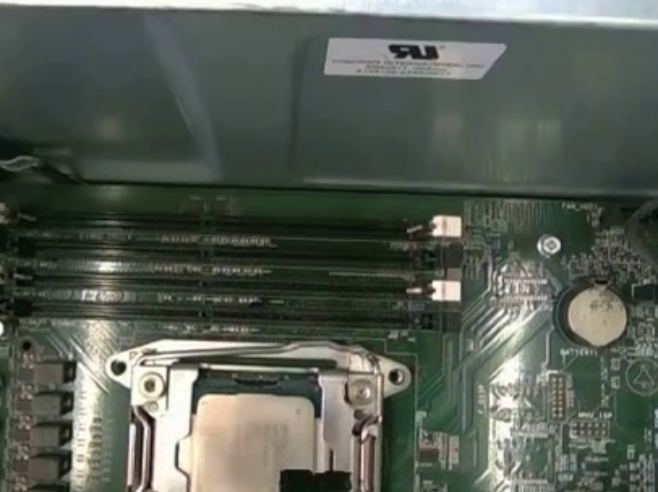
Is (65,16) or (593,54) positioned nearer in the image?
(65,16)

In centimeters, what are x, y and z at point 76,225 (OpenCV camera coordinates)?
(-8.6, -0.7, 21.4)

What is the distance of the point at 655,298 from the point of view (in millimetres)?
229

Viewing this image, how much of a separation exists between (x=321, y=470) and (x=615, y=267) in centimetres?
12.2

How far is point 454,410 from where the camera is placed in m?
0.220

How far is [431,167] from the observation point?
0.652 ft

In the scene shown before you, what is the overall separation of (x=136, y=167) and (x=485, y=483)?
0.156 m

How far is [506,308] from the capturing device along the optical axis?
22.5cm

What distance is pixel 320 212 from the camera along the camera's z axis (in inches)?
8.73

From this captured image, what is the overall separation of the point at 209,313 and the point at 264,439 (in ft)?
0.148

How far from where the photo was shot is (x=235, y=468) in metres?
0.204

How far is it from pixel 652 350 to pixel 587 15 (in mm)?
182

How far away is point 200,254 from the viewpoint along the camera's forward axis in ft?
0.710

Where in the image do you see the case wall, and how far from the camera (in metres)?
(245, 83), 0.129 metres

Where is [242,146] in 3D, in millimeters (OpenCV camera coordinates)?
(-24, -27, 176)

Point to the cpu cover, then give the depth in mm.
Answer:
(148, 441), 206 mm

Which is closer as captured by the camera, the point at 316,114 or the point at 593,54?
the point at 593,54

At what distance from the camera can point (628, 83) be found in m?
0.125
